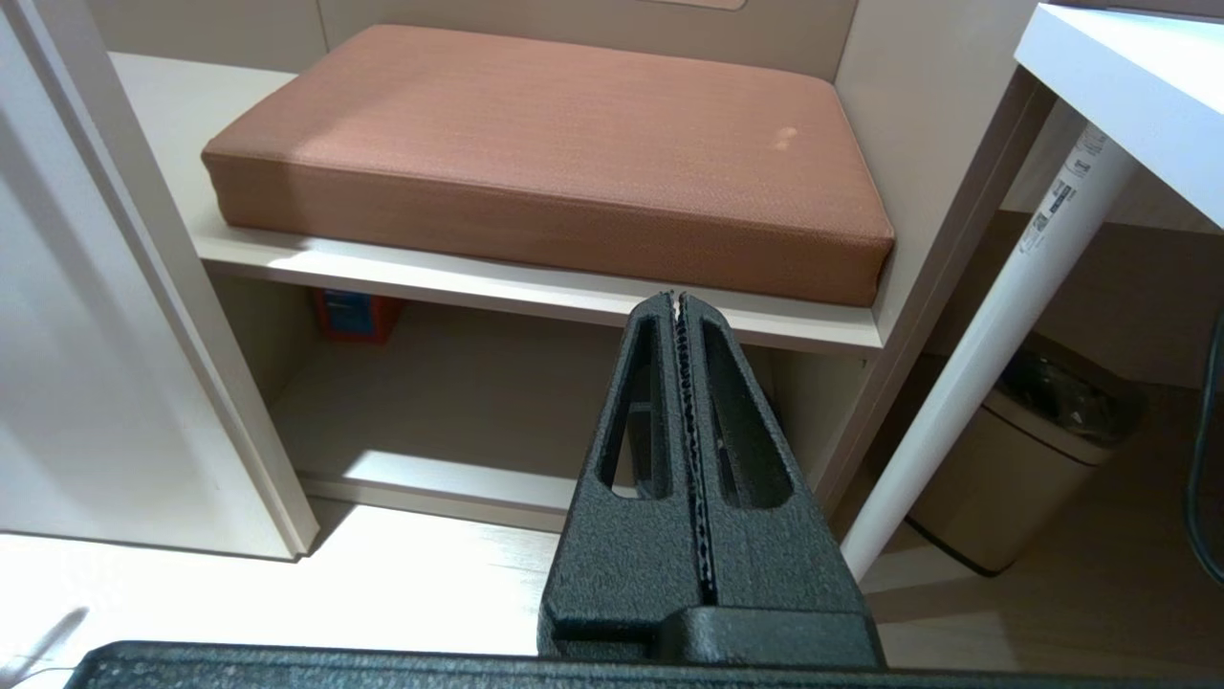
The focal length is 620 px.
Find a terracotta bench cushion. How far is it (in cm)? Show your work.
Pixel: (575, 135)
Endpoints: (243, 114), (879, 196)
Apparent size = sqrt((879 - 243)^2 + (196 - 114)^2) = 641 px
Physical size ≈ 66.6 cm
Distance = focal length * physical size / apparent size = 620 * 66.6 / 641 = 64.4 cm
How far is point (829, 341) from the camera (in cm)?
59.8
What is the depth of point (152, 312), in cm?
54.2
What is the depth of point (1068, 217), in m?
0.408
